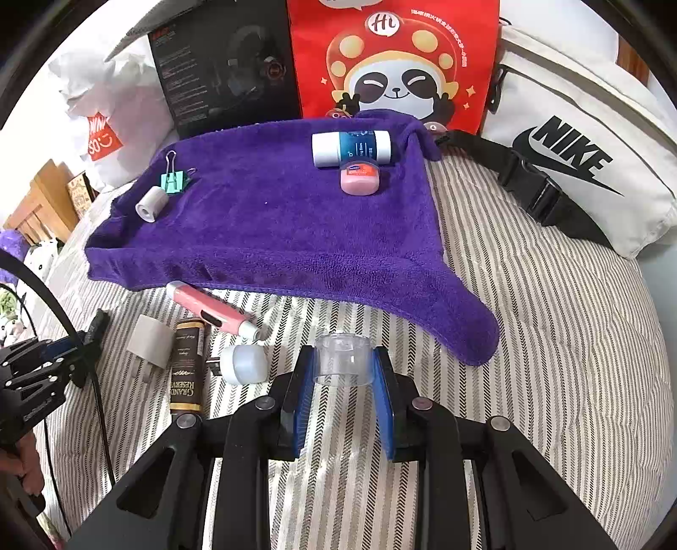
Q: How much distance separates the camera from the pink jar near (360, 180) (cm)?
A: 20.5
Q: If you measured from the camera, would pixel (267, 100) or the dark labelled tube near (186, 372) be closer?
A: dark labelled tube near (186, 372)
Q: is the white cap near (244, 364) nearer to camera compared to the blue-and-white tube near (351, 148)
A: Yes.
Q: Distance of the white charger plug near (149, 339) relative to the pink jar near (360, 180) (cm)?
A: 20.0
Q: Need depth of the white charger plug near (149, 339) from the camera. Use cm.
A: 13.2
